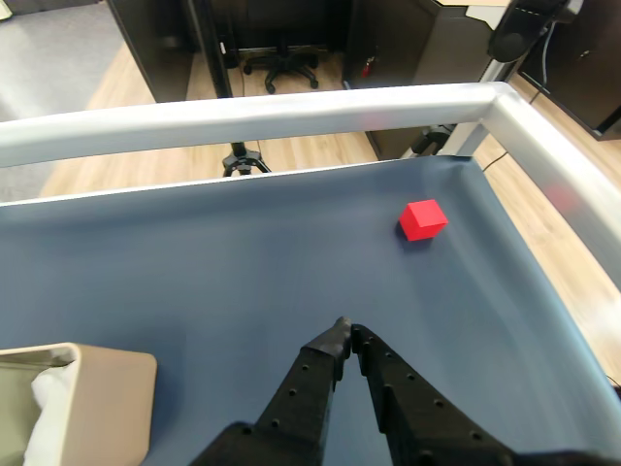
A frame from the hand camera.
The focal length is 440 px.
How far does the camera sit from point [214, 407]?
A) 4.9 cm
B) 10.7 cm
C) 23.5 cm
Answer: C
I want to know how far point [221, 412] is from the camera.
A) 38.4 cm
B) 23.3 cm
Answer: B
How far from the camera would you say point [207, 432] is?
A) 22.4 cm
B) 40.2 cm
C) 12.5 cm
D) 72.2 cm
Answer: A
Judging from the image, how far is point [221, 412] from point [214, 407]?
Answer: 0.5 cm
